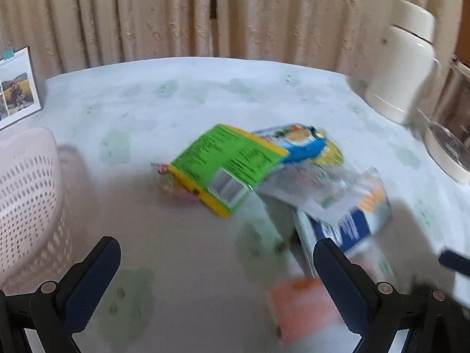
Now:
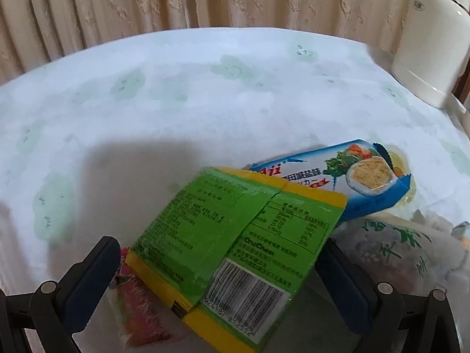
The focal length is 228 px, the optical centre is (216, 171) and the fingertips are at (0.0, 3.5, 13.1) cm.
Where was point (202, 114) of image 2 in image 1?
[212, 111]
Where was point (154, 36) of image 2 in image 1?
[185, 60]
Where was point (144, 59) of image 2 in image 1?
[177, 75]
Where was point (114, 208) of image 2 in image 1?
[156, 149]
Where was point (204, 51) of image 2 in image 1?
[219, 73]
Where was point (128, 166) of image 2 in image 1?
[165, 131]
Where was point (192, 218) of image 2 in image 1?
[207, 149]
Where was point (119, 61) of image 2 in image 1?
[159, 73]
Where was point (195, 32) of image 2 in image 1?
[214, 60]
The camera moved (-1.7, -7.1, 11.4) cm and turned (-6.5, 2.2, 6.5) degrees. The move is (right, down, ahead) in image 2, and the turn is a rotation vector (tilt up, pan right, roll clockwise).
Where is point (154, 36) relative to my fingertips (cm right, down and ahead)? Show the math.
In image 1: (185, 60)
Lens distortion: too large to triangulate
Depth ≈ 26.3 cm
Right of the camera ≈ -8.4 cm
Down from the camera ≈ -18.2 cm
From the fingertips = (right, down, depth) - fingertips = (-8.4, -18.2, 26.3) - (0.0, 3.5, 13.1) = (-8.4, -21.7, 13.2) cm
Between the fingers? no
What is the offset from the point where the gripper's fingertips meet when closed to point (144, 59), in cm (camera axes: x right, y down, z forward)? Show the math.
In image 1: (177, 75)
Lens distortion: too large to triangulate
Depth ≈ 26.5 cm
Right of the camera ≈ -9.5 cm
Down from the camera ≈ -14.7 cm
From the fingertips = (right, down, depth) - fingertips = (-9.5, -14.7, 26.5) - (0.0, 3.5, 13.1) = (-9.5, -18.2, 13.4) cm
Between the fingers? no
